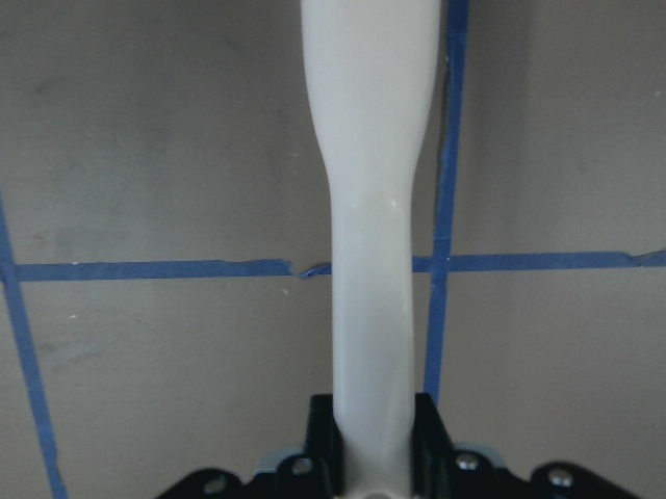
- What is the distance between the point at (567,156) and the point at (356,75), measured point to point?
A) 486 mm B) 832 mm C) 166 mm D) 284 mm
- C
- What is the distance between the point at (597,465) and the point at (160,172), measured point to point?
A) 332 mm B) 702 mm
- A
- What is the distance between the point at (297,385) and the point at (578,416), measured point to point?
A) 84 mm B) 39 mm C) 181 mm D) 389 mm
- C
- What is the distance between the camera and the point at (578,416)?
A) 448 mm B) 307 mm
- B
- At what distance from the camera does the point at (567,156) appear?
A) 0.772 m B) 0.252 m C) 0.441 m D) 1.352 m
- B
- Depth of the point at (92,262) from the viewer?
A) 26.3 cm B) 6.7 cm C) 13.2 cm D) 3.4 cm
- A
